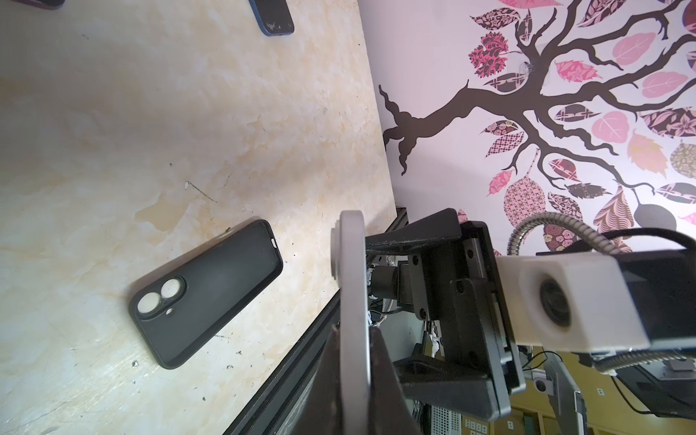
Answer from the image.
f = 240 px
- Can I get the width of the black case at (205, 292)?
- The width of the black case at (205, 292) is 7.4 centimeters.
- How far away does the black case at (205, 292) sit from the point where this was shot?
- The black case at (205, 292) appears at a camera distance of 24.2 centimeters.
